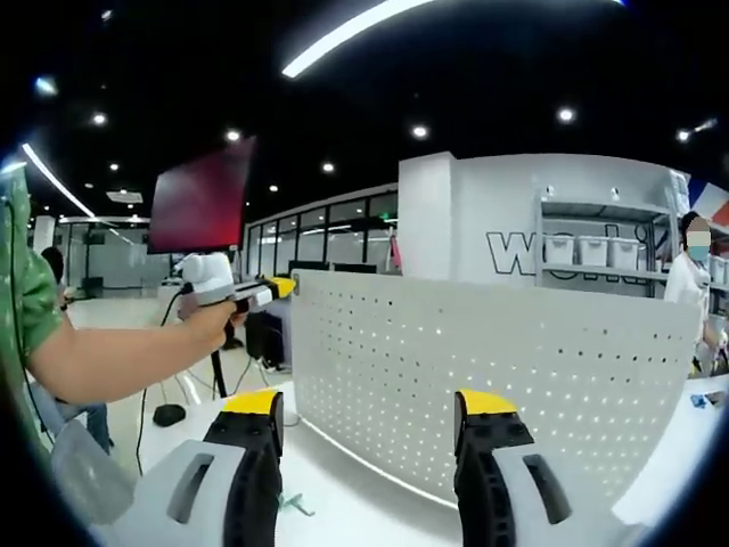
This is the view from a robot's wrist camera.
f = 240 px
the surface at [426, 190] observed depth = 2.601 m
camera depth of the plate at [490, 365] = 0.242 m
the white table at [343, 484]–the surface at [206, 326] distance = 0.354 m
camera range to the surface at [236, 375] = 2.154 m
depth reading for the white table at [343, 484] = 0.315 m
